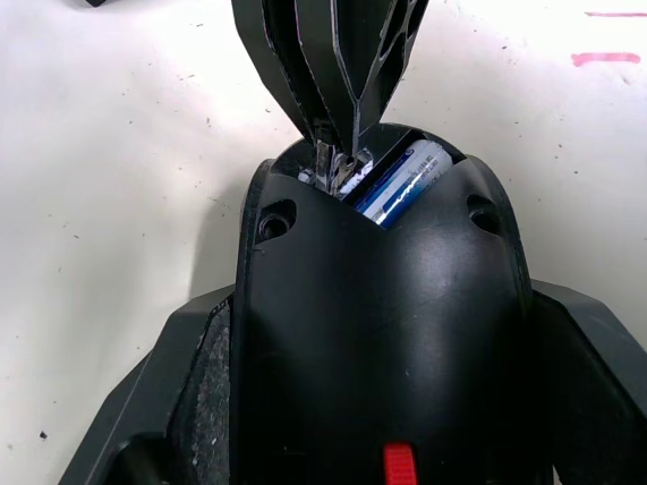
how far between the spot at (111, 105) and the blue battery at (399, 180)
Round it.
9 cm
Given the spot at (224, 418) and the spot at (111, 105), return the one closer to the camera.
The spot at (224, 418)
What distance separates the spot at (445, 291) from the camera? Round it.
8 cm
